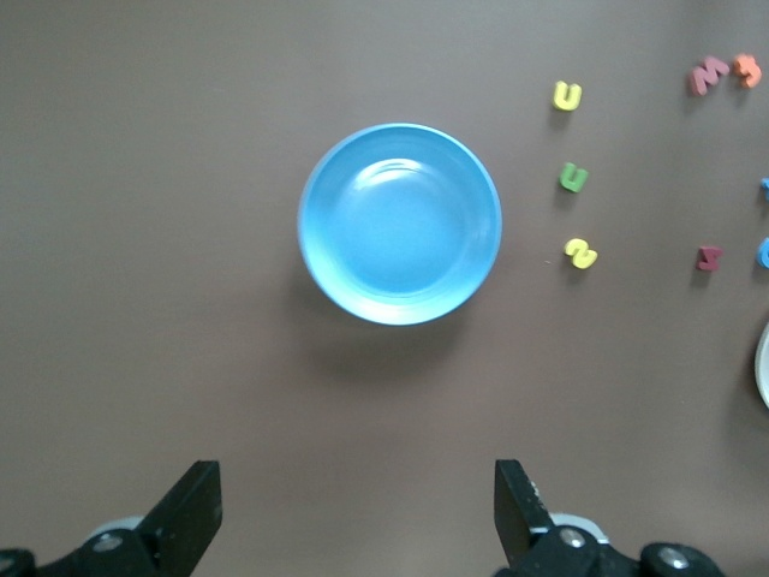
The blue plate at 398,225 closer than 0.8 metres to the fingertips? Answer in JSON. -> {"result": true}
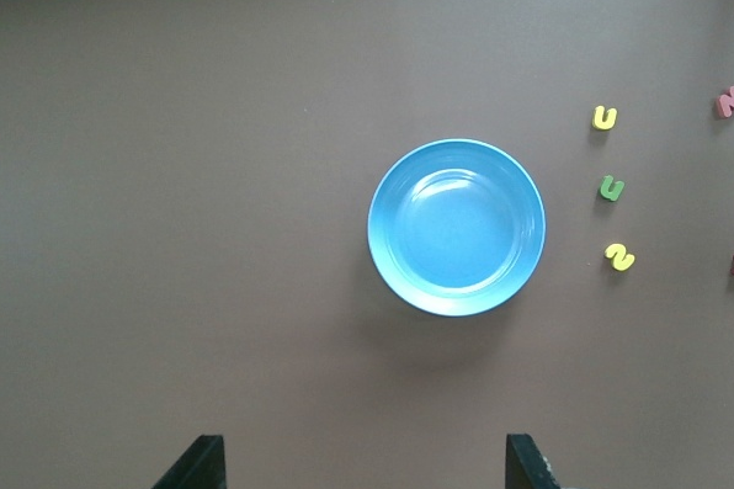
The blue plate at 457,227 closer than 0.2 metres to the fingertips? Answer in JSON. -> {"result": false}
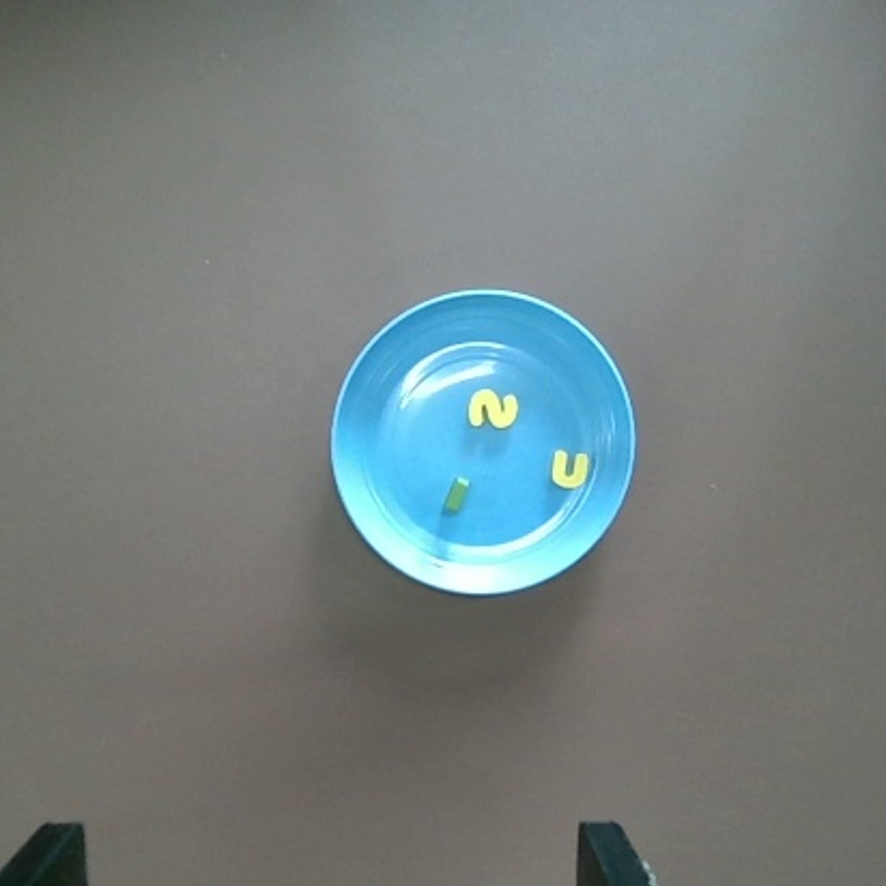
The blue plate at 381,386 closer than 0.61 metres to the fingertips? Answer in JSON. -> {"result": true}
